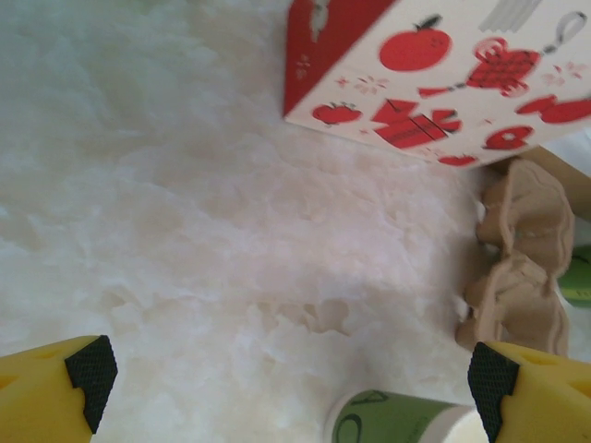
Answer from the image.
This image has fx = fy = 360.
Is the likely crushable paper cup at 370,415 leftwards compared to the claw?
nope
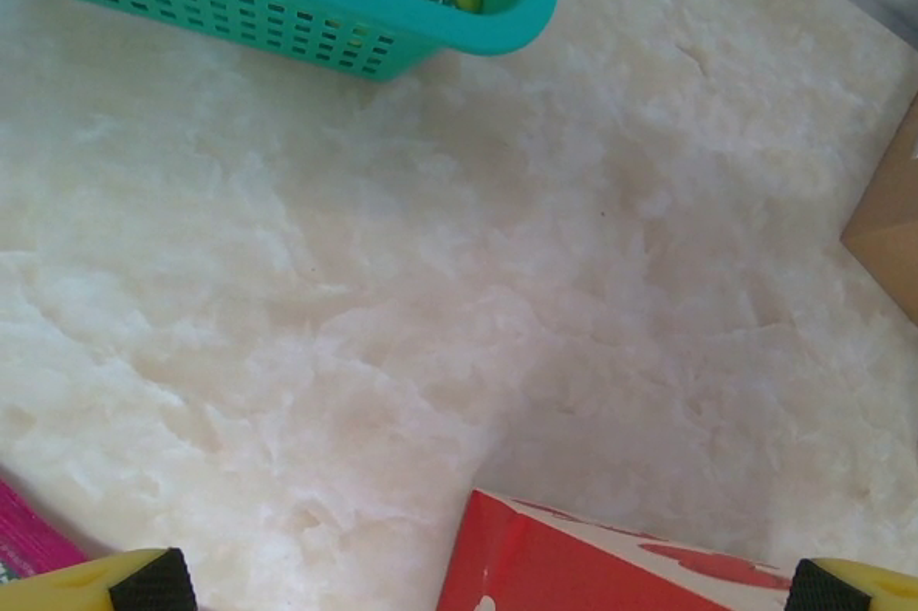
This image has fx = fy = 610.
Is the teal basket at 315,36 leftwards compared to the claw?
yep
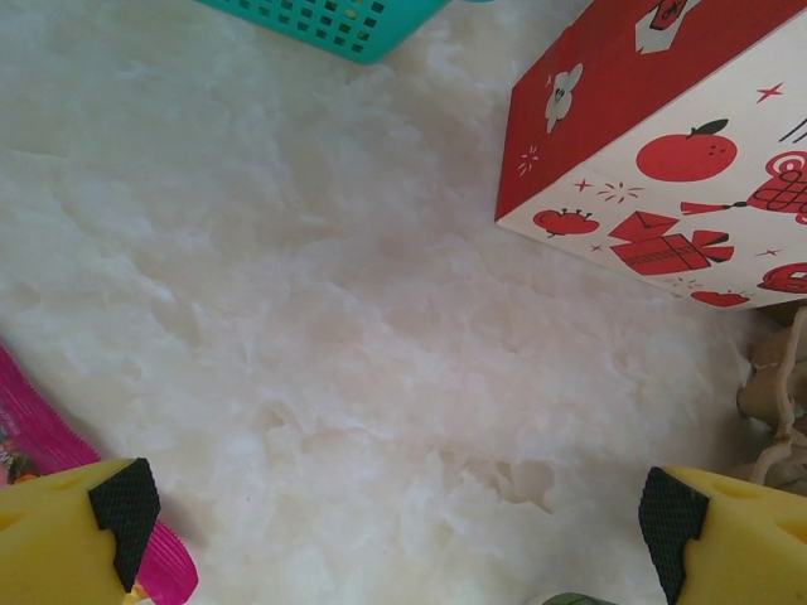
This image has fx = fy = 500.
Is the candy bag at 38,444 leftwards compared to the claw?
yep
